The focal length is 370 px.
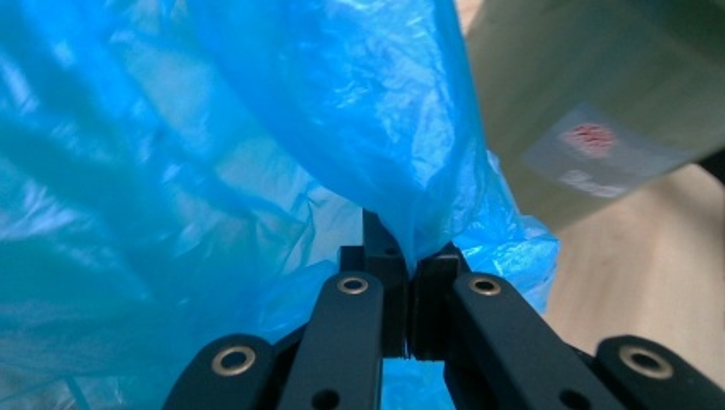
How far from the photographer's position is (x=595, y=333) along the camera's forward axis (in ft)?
0.932

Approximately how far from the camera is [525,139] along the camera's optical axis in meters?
0.228

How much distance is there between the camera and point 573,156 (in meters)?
0.217

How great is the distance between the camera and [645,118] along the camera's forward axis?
184 millimetres

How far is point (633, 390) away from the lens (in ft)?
0.166

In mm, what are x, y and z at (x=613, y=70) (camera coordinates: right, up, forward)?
(120, 65, 177)

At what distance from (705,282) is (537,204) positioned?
25.8cm

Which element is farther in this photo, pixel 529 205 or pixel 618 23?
pixel 529 205

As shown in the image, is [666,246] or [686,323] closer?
[686,323]

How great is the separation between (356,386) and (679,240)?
486mm

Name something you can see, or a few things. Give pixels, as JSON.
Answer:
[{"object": "white label", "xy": [590, 149]}]

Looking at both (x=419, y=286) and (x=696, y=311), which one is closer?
(x=419, y=286)

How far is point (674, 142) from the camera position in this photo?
0.628 ft

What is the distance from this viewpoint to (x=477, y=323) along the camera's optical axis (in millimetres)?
63

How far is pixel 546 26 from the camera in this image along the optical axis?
18.8 cm

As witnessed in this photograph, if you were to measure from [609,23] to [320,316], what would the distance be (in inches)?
7.41

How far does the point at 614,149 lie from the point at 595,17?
72 mm

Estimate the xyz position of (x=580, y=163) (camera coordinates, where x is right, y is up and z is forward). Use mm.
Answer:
(129, 25, 219)
